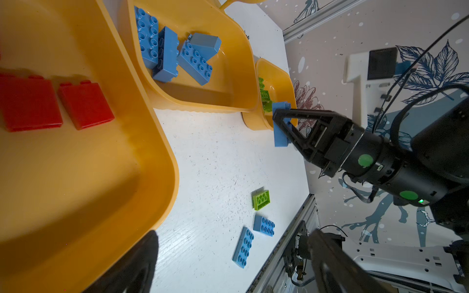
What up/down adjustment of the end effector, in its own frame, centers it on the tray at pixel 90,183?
For the arm to point straight at the tray at pixel 90,183, its up/down shift in gripper coordinates is 1.0 inches down.
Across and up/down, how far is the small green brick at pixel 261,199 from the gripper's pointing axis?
The gripper should go 2.9 inches right and 8.4 inches down.
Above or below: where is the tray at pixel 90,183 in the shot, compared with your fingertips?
In the shot, the tray at pixel 90,183 is above the fingertips.
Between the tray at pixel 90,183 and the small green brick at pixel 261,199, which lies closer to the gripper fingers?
The nearer one: the tray.
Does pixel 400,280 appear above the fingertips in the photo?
No.
